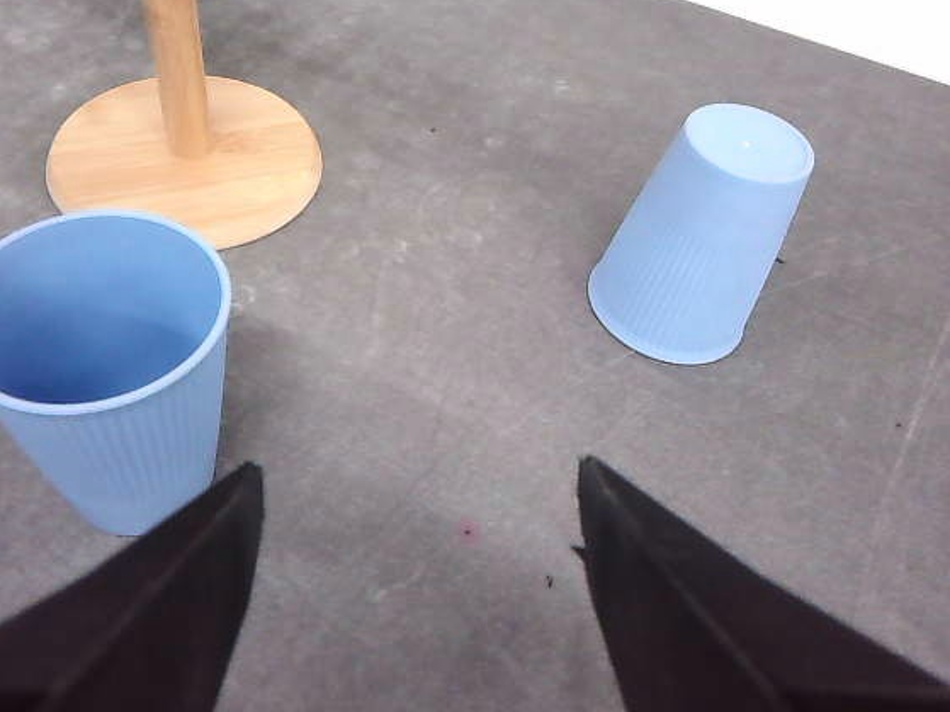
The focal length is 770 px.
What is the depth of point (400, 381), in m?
0.362
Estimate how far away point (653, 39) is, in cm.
60.5
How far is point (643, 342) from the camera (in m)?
0.387
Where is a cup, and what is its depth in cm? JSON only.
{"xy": [87, 322], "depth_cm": 29.0}
